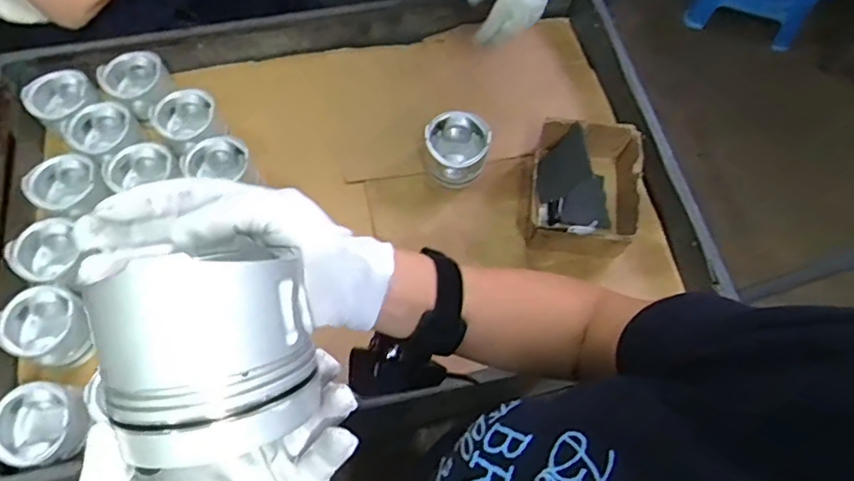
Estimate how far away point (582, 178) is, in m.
0.895
